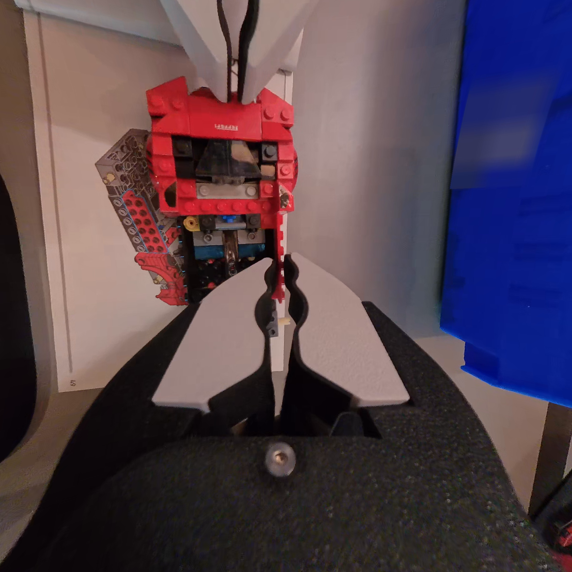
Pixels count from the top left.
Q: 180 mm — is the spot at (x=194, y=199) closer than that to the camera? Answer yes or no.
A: Yes.
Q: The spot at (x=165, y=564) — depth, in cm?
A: 4.0 cm, roughly.
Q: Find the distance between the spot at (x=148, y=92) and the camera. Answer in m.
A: It's about 0.105 m away.
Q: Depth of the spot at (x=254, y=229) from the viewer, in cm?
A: That's 14.6 cm.
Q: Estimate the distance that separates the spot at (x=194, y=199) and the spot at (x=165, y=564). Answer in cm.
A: That's roughly 12.7 cm.
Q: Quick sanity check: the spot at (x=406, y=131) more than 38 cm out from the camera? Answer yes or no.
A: No.
